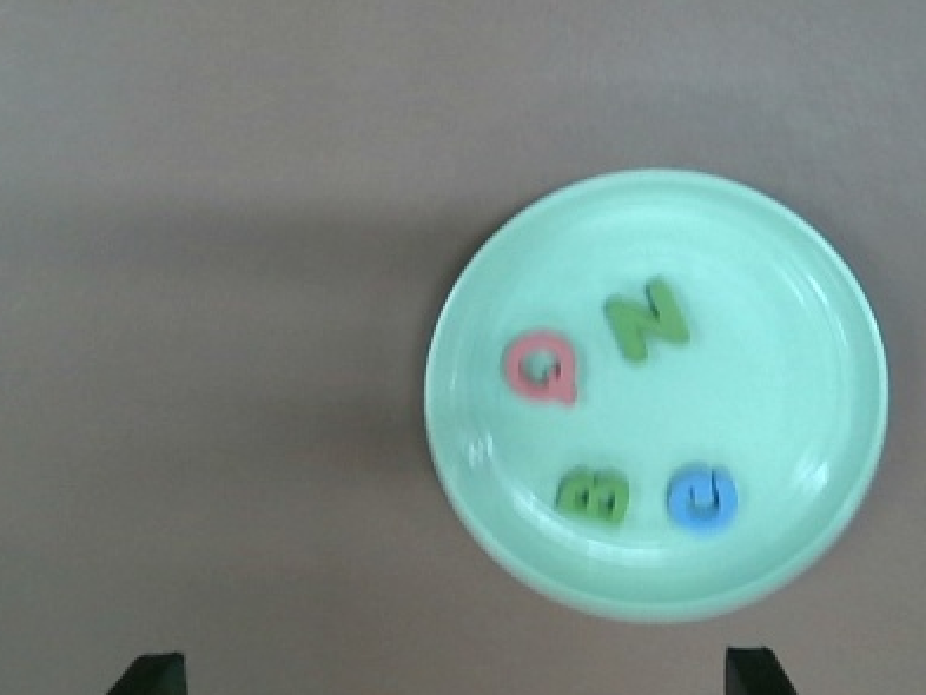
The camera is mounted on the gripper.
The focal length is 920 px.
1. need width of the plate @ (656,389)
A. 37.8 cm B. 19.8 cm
B. 19.8 cm
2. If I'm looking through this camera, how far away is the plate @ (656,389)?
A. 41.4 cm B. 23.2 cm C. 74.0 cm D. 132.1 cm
A. 41.4 cm
